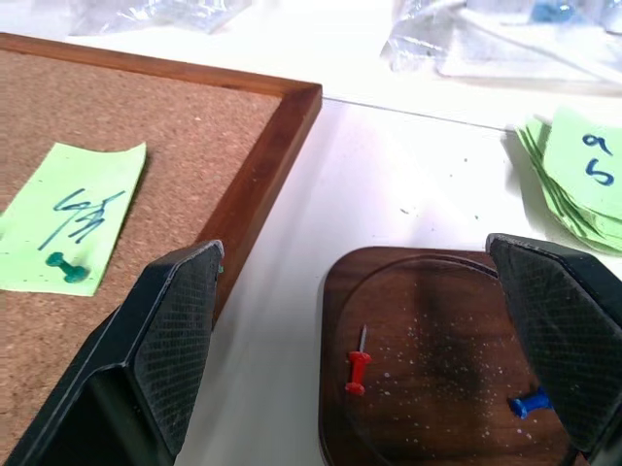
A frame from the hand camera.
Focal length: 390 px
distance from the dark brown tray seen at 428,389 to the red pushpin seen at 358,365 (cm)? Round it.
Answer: 2 cm.
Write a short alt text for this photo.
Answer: A cork board with a handwritten green note sits on a white table beside a dark brown tray with pushpins and a stack of green notes.
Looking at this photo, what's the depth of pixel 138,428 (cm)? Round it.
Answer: 6 cm.
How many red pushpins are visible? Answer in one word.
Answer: One
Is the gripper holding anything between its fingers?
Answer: No, its two black fingers are spread apart with nothing held between them.
